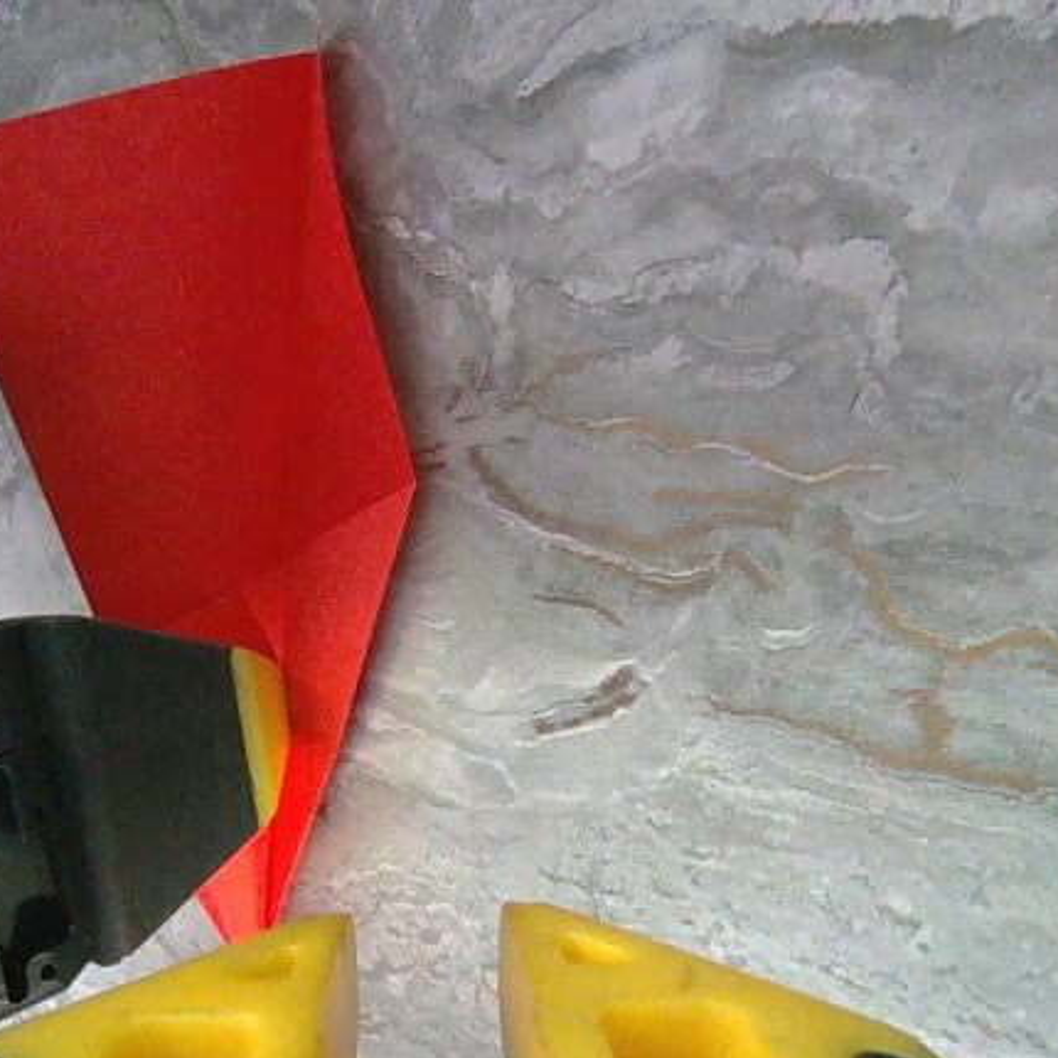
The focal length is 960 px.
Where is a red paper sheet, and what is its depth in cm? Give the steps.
Location: (178, 333)
Opposite edges: (67, 542), (407, 460)
Apparent size = √((407 − 67)² + (542 − 460)²) = 350 px
True size ≈ 7.3 cm
Distance = focal length × true size ÷ apparent size = 960 × 7.3 ÷ 350 = 20.0 cm
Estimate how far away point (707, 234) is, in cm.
13.8
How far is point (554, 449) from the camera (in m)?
0.160
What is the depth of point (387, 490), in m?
0.185
